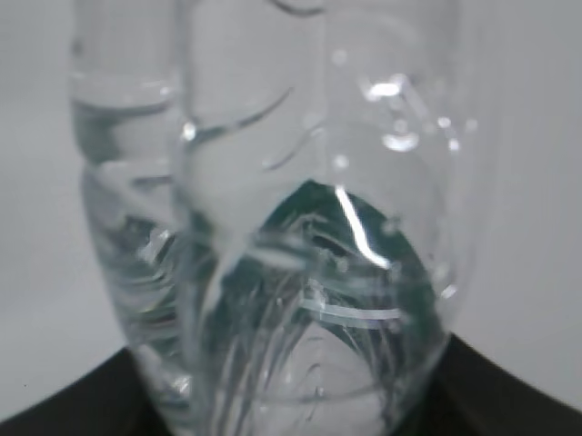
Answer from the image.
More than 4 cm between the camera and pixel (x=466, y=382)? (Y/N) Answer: Y
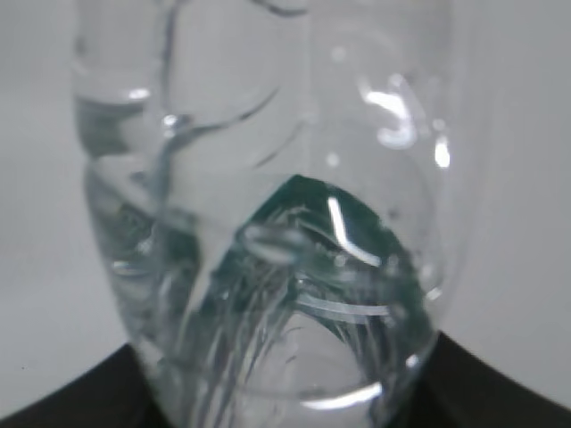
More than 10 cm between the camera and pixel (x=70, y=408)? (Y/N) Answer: N
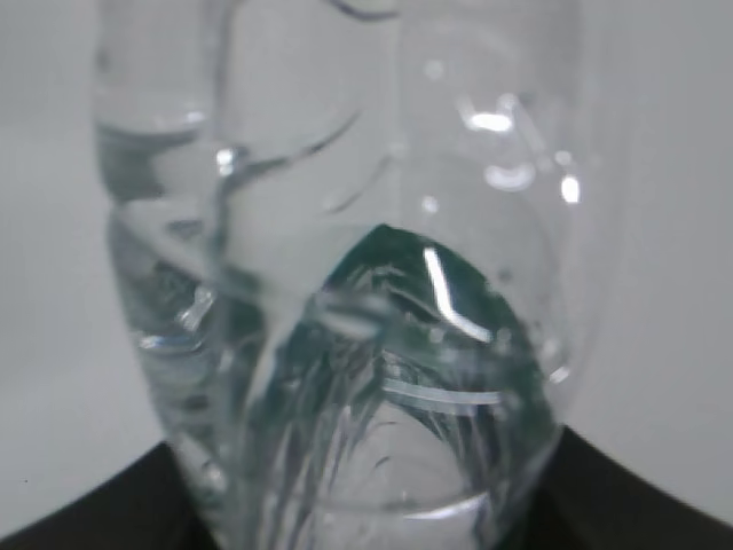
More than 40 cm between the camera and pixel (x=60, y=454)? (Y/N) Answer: N
